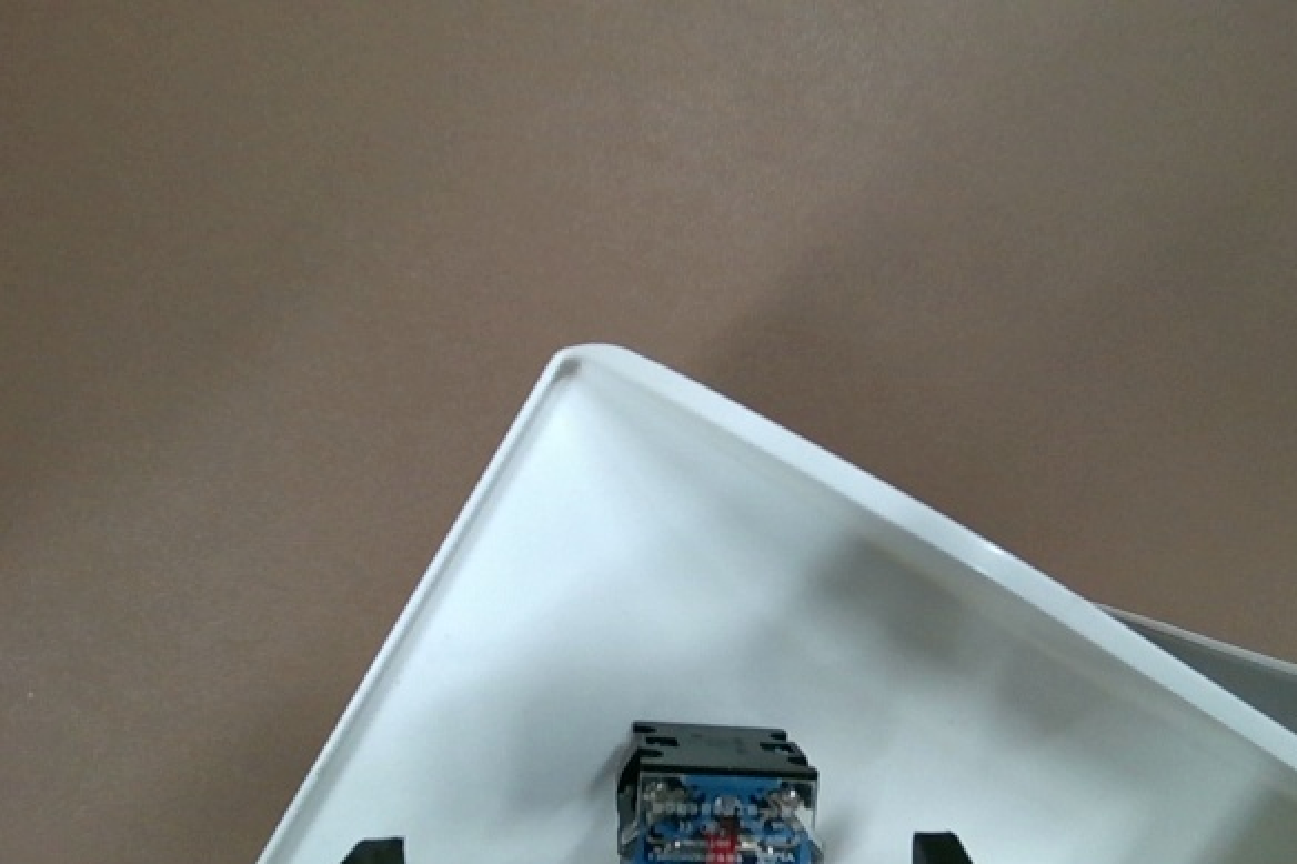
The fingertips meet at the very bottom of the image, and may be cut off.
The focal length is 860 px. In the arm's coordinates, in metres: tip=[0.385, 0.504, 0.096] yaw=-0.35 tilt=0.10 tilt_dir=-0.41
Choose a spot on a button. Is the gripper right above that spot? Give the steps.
Button: pixel (716, 858)
Spot straight below the gripper: (659, 849)
Error right in the image ≈ 0.010 m
Error up in the image ≈ 0.005 m
Image right, in the arm's axes = (cos(yaw), sin(yaw)) = (cos(-0.35), sin(-0.35)) = (0.939, -0.343)
Image up, in the arm's axes = (-sin(yaw), cos(yaw)) = (0.343, 0.939)
Move = error right × image right + error up × image up = 0.010 × (0.939, -0.343) + 0.005 × (0.343, 0.939) = (0.011, 0.001) m
Target = tip + move = (0.385, 0.504) + (0.011, 0.001) = (0.396, 0.505) m
Distance to move = √(0.011² + 0.001²) = 0.011 m
Lined up (within 0.02 m)? 0.011 < 0.02, so yes
